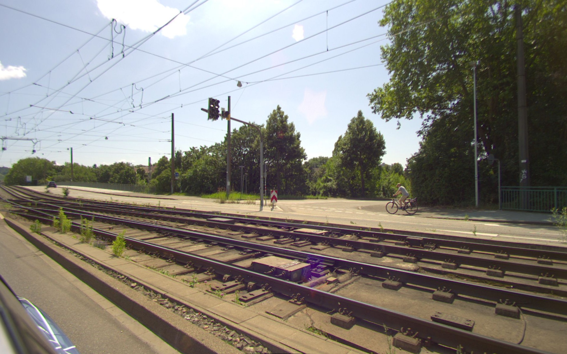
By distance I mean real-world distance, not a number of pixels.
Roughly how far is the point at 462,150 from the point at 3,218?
3066 centimetres

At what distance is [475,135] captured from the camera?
69.1 feet

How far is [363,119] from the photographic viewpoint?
4080 cm

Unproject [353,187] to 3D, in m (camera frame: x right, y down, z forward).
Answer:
(11.09, 1.60, 43.81)

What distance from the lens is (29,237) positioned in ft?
24.8

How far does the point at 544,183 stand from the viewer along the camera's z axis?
16.6m

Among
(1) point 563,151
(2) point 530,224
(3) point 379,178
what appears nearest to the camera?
(2) point 530,224

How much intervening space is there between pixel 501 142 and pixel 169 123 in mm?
39136

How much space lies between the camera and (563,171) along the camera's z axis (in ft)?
52.9

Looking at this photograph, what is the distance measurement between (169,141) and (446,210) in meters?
36.9

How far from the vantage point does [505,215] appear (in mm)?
13916

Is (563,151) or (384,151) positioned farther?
(384,151)

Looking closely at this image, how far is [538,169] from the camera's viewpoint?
1691cm

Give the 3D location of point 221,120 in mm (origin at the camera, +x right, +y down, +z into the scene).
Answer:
(-3392, -3182, 17267)

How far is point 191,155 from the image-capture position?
1896 inches

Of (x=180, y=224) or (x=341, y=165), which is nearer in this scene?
(x=180, y=224)

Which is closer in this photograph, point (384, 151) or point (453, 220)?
point (453, 220)

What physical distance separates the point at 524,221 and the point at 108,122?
932 inches

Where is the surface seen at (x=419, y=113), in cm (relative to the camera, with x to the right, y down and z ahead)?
(1324, -568, 2770)

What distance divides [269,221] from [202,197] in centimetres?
2949

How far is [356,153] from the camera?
40721 mm

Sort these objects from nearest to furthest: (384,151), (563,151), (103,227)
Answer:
1. (103,227)
2. (563,151)
3. (384,151)

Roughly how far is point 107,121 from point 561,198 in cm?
2741
